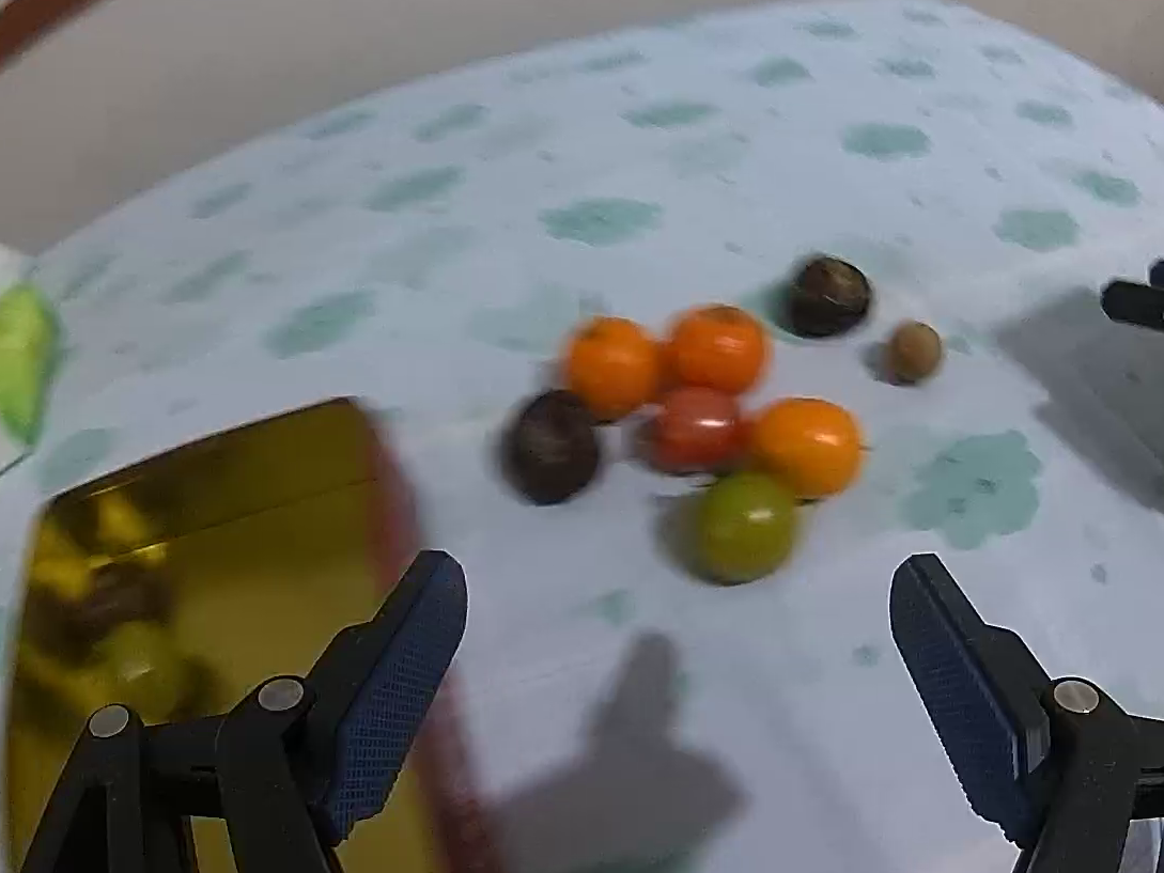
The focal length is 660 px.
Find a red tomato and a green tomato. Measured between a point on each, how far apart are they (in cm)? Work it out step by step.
Red tomato: pixel (699, 427), depth ≈ 22.4 cm
Green tomato: pixel (746, 519), depth ≈ 19.2 cm
Gap in the image plane ≈ 2.8 cm
Depth gap = 22.4 - 19.2 = 3.2 cm
Distance = √(gap in the image plane² + depth gap²) = √(2.8² + 3.2²) = 4.3 cm
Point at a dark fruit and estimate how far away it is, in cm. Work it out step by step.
Location: (551, 457)
Edges: (514, 486), (588, 412)
Apparent size = √((588 - 514)² + (486 - 412)²) = 105 px
Physical size ≈ 3.8 cm
Depth = focal length × physical size / apparent size = 660 × 3.8 / 105 = 23.9 cm
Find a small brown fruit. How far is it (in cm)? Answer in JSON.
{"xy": [913, 351], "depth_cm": 25.5}
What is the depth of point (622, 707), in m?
0.183
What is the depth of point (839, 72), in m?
0.504
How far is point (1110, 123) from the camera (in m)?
0.459
